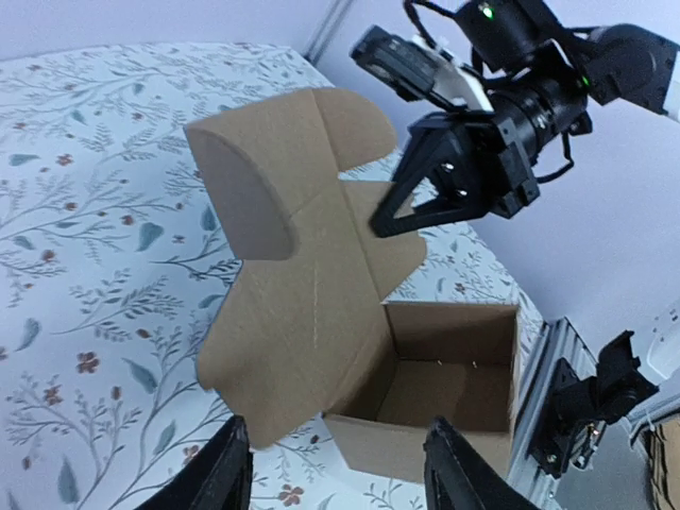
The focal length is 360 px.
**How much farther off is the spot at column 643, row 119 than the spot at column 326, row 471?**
roughly 0.153m

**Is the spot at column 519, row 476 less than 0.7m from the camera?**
yep

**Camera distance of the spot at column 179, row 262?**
roughly 0.281m

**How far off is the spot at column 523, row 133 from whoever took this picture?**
roughly 0.216m

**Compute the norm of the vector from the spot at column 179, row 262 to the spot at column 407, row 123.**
roughly 0.502m

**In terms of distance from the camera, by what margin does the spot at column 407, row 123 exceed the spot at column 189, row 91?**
roughly 0.216m

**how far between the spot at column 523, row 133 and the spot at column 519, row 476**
roughly 0.352m

